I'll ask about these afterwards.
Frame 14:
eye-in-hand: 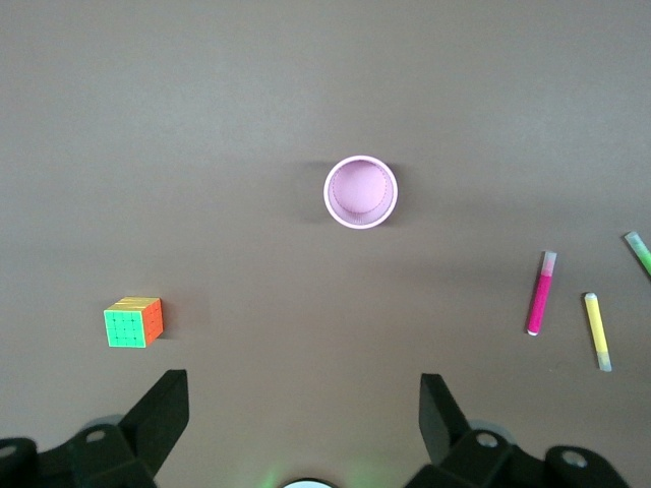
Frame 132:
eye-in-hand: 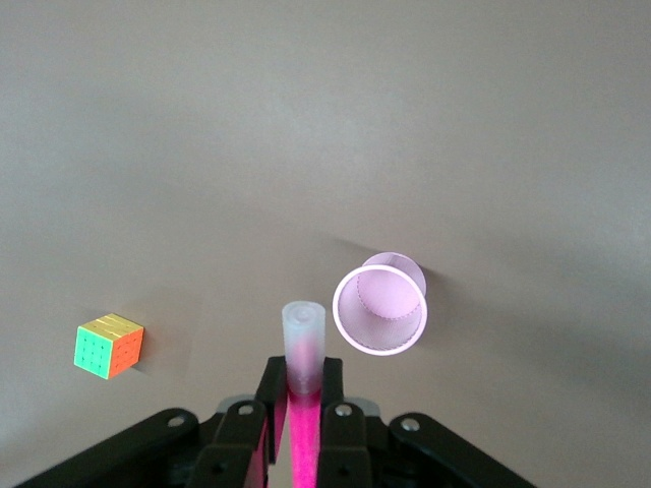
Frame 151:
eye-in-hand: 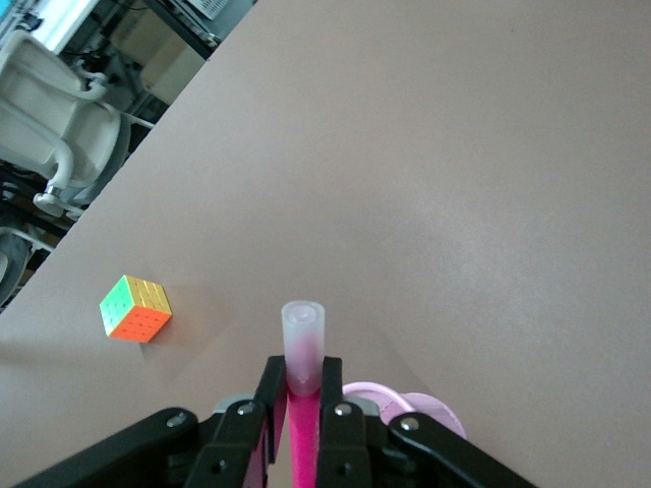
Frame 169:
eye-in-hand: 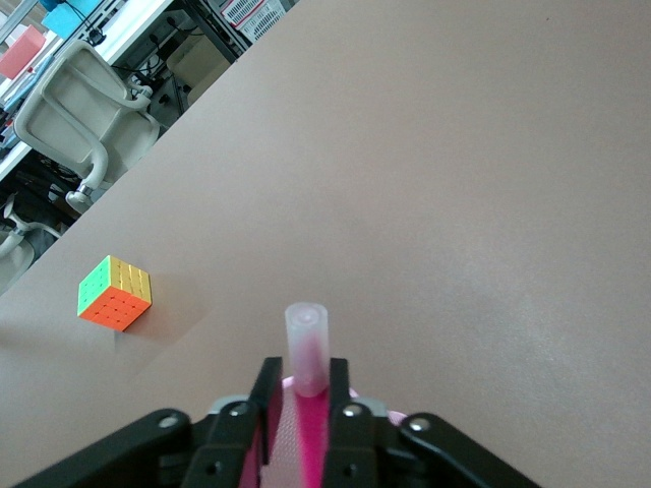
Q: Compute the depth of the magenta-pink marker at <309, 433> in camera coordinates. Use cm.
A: approx. 15.8 cm
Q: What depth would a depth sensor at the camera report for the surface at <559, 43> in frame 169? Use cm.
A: approx. 33.5 cm
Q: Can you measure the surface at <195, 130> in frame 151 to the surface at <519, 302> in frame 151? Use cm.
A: approx. 56.5 cm
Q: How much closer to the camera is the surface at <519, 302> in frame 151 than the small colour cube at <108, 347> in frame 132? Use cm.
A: 21.0 cm
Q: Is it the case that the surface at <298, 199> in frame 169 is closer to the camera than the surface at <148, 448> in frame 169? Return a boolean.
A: false
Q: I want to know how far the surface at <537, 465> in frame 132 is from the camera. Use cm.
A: approx. 45.4 cm
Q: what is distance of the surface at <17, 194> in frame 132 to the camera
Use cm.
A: approx. 60.2 cm
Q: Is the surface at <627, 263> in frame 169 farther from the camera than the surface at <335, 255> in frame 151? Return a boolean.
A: false
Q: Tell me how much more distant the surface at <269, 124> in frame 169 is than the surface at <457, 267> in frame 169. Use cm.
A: approx. 25.3 cm
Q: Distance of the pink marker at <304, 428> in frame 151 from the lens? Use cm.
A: approx. 16.5 cm
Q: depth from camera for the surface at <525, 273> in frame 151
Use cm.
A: approx. 31.8 cm
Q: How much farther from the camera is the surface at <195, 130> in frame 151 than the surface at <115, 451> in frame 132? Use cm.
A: 56.4 cm
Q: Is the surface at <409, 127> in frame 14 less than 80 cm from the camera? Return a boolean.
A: true
